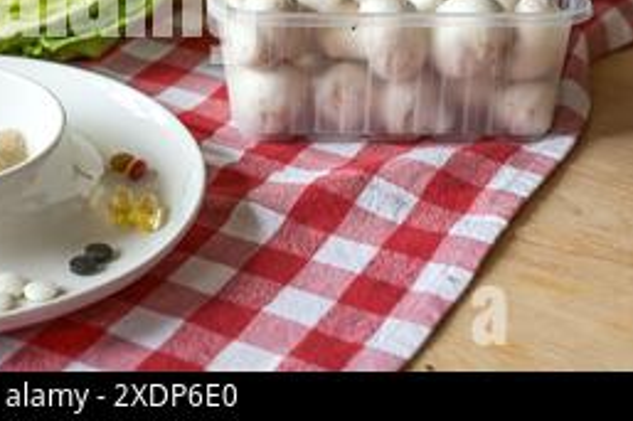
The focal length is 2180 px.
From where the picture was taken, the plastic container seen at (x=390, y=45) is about 102 centimeters away.
